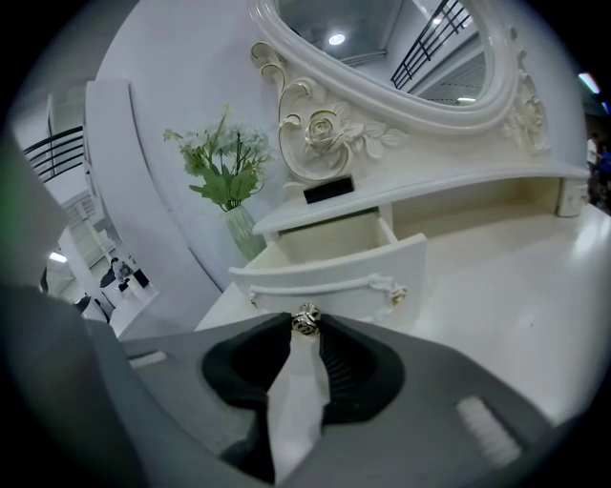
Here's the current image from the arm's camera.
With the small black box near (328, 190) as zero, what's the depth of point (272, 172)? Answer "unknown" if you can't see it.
9.5 cm
